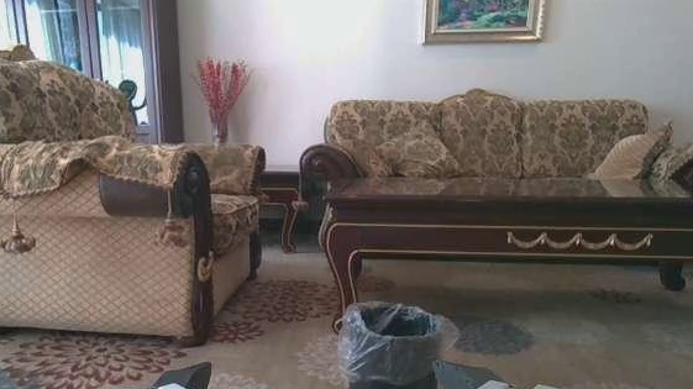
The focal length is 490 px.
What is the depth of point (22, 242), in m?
1.453
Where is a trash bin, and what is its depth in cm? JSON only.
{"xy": [389, 340], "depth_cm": 108.4}
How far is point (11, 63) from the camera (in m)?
1.635
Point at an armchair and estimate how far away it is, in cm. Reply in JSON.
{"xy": [131, 256], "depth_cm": 159.2}
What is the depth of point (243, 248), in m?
2.236
